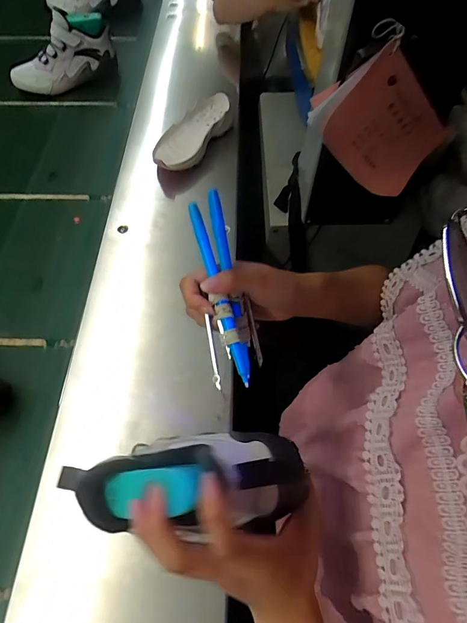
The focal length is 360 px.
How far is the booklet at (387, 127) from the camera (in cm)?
50.3
